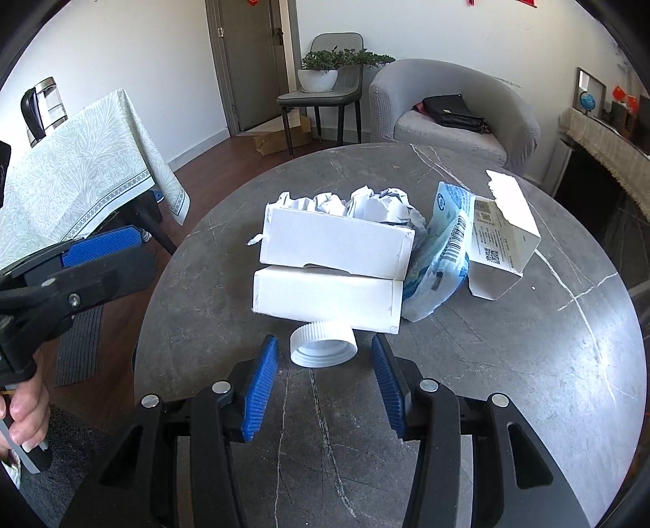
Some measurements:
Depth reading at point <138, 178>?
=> 447 millimetres
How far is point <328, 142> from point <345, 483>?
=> 1868 millimetres
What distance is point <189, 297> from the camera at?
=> 158 millimetres
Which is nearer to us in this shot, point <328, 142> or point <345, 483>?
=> point <345, 483>
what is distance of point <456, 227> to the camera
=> 101 millimetres
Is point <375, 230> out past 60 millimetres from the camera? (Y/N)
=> Y
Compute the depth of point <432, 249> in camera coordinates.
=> 110 millimetres
